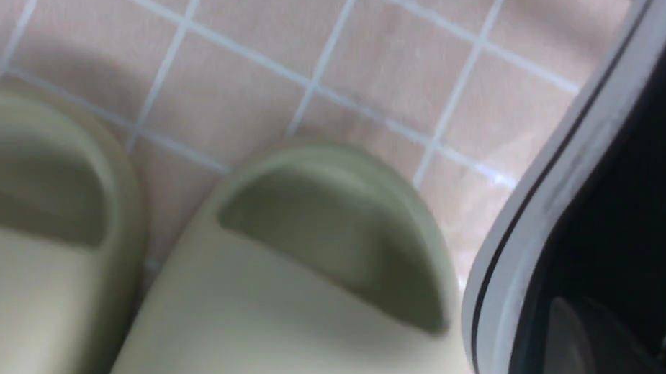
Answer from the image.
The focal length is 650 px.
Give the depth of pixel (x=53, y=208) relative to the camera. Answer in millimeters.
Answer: 204mm
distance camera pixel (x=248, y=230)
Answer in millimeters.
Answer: 206mm
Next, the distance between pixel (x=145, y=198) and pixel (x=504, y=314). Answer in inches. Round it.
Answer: 6in
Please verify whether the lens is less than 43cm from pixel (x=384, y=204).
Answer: yes
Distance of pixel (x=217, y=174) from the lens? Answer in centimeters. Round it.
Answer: 23cm
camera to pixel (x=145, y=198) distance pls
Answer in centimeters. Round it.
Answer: 23cm
